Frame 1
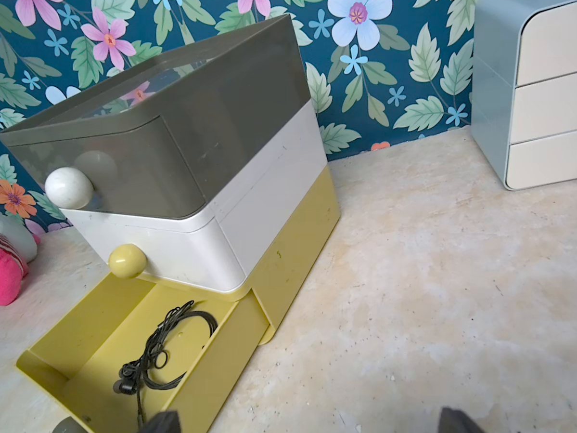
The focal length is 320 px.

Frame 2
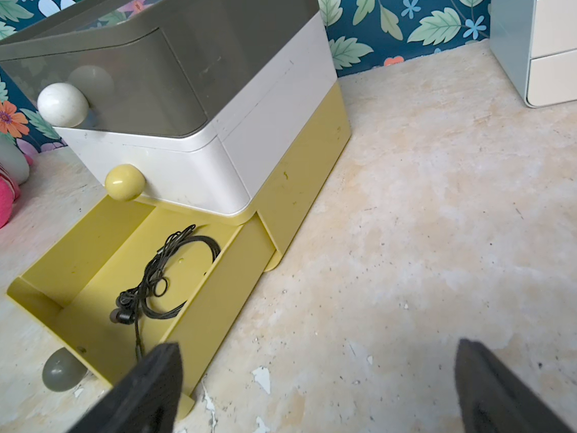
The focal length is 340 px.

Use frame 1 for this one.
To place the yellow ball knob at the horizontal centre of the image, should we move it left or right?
right
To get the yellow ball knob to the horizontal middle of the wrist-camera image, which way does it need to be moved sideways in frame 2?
right
